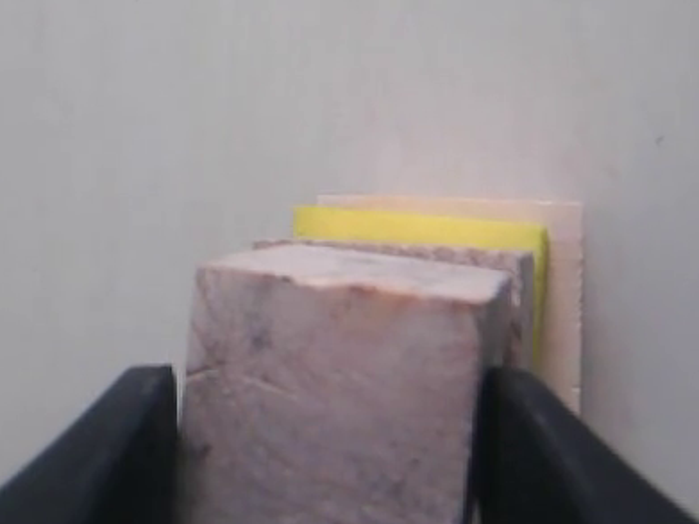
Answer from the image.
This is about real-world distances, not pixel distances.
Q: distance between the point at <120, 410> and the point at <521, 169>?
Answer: Roughly 0.26 m.
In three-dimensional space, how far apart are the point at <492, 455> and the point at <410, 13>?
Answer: Roughly 0.26 m.
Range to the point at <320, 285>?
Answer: Roughly 0.11 m.
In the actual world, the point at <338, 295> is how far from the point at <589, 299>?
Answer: Roughly 0.24 m.
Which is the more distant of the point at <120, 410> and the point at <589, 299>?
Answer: The point at <589, 299>.
